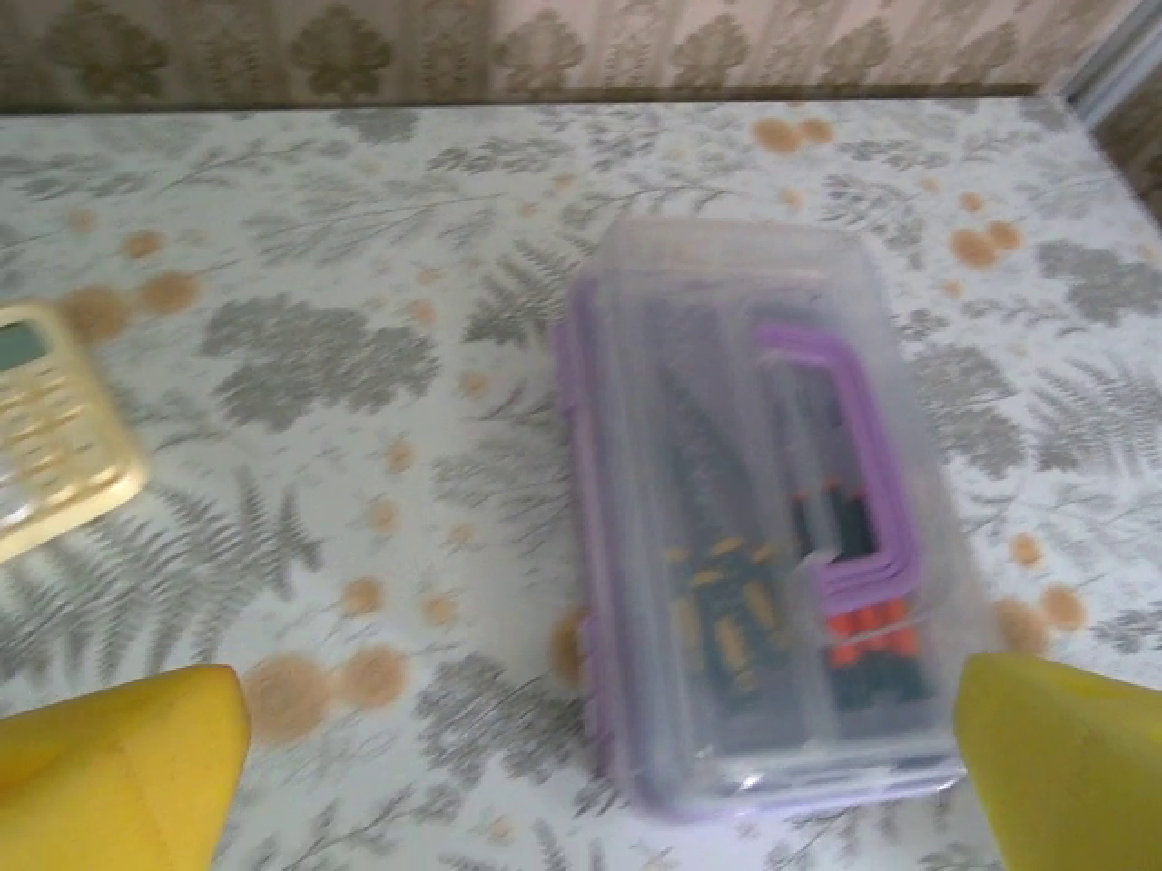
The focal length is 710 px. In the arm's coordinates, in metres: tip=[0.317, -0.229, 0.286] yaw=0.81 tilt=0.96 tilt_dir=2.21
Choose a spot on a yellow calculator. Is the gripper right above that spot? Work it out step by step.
Yellow calculator: at (69, 458)
Where the gripper would land: (466, 781)
Error right in the image ~ -0.195 m
Error up in the image ~ 0.134 m
Image right, in the arm's axes = (cos(yaw), sin(yaw)) = (cos(0.81), sin(0.81)) = (0.689, 0.724)
Image up, in the arm's axes = (-sin(yaw), cos(yaw)) = (-0.724, 0.689)
Move = error right * image right + error up * image up = -0.195 * (0.689, 0.724) + 0.134 * (-0.724, 0.689) = (-0.231, -0.049) m
Target = tip + move = (0.317, -0.229) + (-0.231, -0.049) = (0.086, -0.278) m
Length of the move = sqrt((-0.231)**2 + (-0.049)**2) = 0.236 m
Lined up (within 0.02 m)? 0.236 >= 0.02, so no
